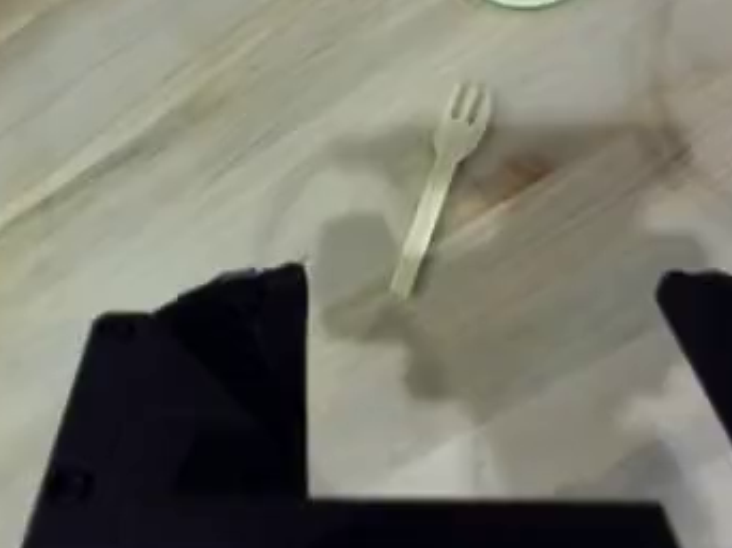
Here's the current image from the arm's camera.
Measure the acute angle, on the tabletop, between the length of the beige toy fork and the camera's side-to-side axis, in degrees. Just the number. 66
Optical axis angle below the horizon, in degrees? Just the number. 81
